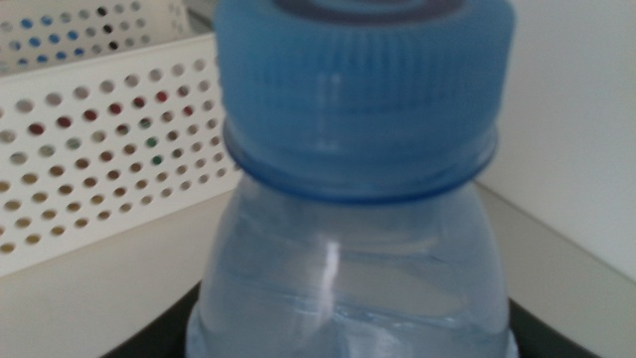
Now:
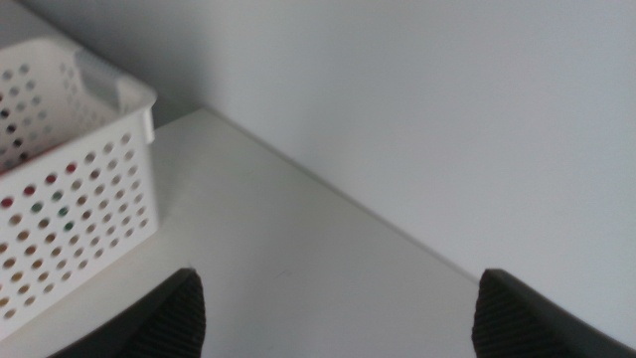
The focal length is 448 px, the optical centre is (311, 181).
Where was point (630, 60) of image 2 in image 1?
out of view
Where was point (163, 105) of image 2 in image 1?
hidden
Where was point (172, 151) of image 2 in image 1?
hidden
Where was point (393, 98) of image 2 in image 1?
[547, 44]
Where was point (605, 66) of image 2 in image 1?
out of view
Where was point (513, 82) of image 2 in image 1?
out of view
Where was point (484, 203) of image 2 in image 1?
out of view
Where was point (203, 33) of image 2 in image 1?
out of view
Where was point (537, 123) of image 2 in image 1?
out of view
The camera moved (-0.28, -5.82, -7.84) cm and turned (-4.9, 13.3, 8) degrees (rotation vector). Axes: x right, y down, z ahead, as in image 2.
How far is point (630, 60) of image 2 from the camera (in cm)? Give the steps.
In image 1: out of view, so can't triangulate
Depth ≈ 25.5 cm
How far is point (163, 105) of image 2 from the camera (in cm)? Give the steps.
In image 1: hidden, so can't triangulate
Depth ≈ 68.8 cm
